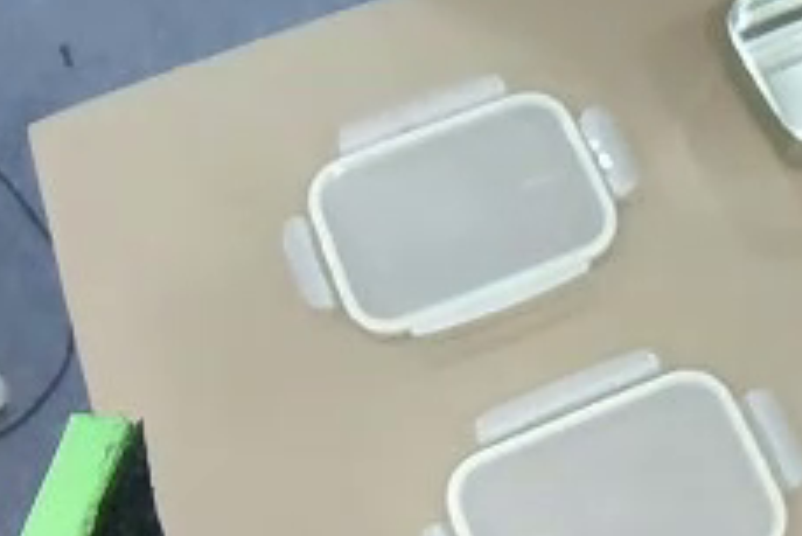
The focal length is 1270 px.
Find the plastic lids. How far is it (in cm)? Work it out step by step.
Location: (464, 215)
Endpoints: (323, 272), (596, 154)
Apparent span = sqrt((596 - 323)**2 + (272 - 154)**2) = 297 px
Physical span ~ 19.7 cm
Depth = focal length * physical span / apparent span = 1270 * 19.7 / 297 = 84.2 cm
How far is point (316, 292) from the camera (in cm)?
80.8
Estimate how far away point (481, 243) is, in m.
0.822
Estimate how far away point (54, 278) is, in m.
1.765
